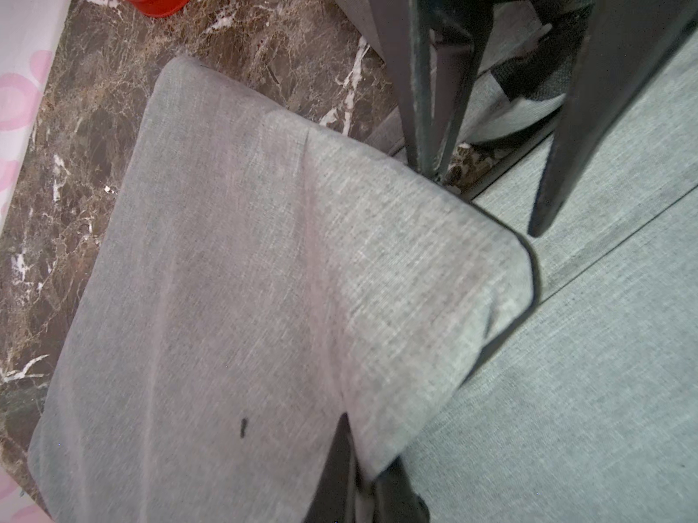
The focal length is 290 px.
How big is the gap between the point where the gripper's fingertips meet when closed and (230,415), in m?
0.07

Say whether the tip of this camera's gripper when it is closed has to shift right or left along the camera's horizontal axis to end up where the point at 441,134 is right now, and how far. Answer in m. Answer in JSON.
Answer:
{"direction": "right", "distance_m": 0.034}

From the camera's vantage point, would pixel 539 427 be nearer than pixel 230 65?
Yes

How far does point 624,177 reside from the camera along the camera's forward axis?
0.482 feet

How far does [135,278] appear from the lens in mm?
206

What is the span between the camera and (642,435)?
0.15 metres

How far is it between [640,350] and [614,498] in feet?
0.25

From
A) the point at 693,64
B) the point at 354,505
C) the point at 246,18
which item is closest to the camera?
the point at 354,505

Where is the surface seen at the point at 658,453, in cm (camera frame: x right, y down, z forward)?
(16.2, 9.4, 14.5)

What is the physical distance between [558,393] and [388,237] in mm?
149

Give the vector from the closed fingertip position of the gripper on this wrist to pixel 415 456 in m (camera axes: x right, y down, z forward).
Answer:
(0.037, 0.065, 0.087)

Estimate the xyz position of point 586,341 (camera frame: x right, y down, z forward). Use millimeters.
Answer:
(131, 41, 155)

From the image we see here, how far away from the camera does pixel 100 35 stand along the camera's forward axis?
289mm

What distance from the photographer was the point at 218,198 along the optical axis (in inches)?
6.42

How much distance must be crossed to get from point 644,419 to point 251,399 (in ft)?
0.66

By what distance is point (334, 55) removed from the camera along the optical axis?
0.23 m

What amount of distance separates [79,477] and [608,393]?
0.34 meters

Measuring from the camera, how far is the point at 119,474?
0.611 feet

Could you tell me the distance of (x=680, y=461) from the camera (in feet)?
0.47

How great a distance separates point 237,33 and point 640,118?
28.5cm

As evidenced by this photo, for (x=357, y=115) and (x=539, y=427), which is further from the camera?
(x=357, y=115)

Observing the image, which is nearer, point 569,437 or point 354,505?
point 354,505

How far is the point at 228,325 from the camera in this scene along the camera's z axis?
14.8 centimetres

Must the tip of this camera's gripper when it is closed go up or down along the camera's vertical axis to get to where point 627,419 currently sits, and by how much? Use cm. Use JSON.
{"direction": "down", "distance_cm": 2.9}

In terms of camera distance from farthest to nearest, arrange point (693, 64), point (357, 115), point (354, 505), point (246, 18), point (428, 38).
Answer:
1. point (246, 18)
2. point (357, 115)
3. point (693, 64)
4. point (428, 38)
5. point (354, 505)

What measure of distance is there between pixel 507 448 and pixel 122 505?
0.23 m

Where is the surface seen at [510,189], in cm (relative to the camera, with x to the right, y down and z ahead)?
(9.0, -3.8, 15.9)
